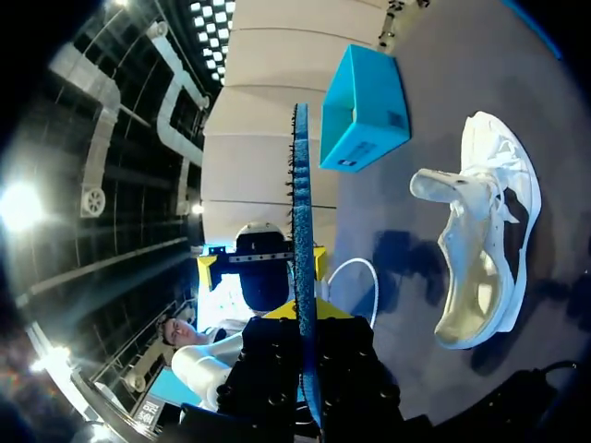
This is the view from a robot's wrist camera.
pixel <162, 145> distance to camera: 3.96 m
pixel <219, 114> depth estimate: 1.63 m
pixel <227, 256> distance from lens: 0.22 m
farther from viewpoint pixel <263, 135> vs pixel <263, 297>: Pixel <263, 135>
camera depth of pixel <306, 62>: 1.64 m
pixel <212, 143> camera distance: 1.64 m
